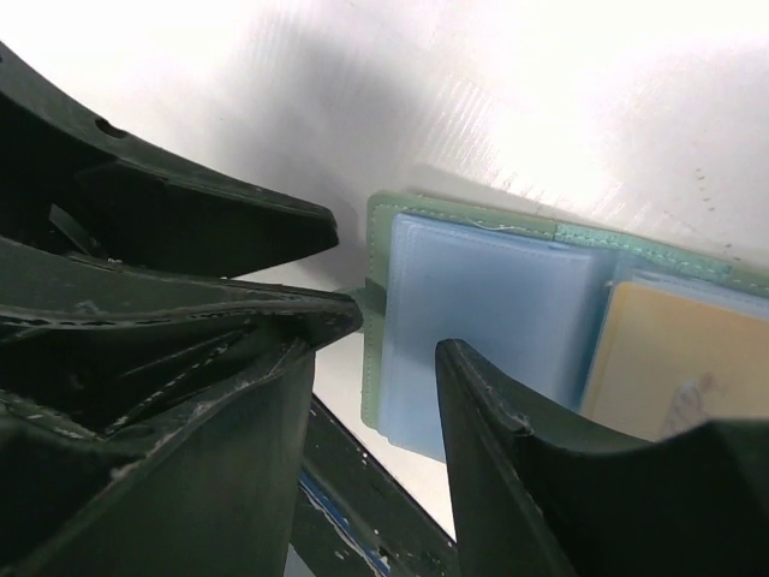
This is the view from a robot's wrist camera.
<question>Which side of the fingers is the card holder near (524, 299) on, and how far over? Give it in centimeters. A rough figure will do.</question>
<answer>5 cm right</answer>
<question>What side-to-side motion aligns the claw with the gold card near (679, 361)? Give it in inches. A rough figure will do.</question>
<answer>3 in right</answer>
